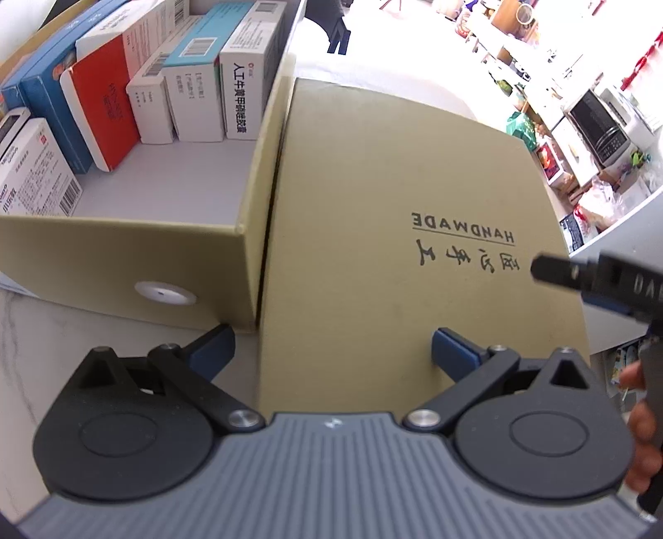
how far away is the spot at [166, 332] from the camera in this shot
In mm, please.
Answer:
166 mm.
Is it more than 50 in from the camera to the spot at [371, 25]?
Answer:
Yes.
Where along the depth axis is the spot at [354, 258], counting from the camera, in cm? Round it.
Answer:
16 cm.
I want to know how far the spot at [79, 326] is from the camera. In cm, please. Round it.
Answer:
15 cm.
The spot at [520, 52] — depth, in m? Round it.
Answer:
1.71 m.
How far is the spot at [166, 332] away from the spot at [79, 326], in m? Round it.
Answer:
0.07 m.
